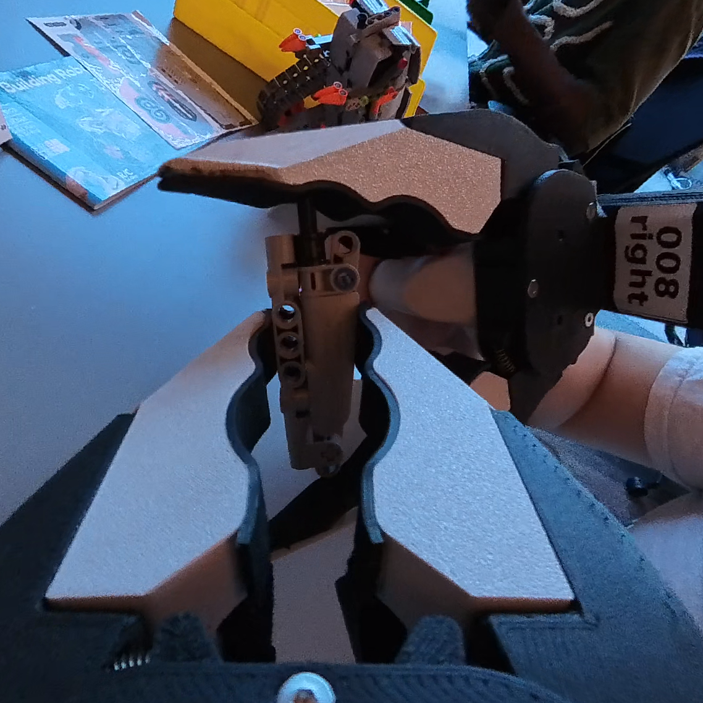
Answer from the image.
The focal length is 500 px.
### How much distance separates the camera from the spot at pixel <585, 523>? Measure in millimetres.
75

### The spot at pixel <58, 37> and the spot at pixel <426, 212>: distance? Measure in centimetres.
44.3

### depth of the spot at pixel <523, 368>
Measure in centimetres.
18.1

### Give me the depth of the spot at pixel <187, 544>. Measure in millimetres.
69

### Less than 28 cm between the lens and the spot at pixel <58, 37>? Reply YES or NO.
NO.

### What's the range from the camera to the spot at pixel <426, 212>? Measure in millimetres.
141

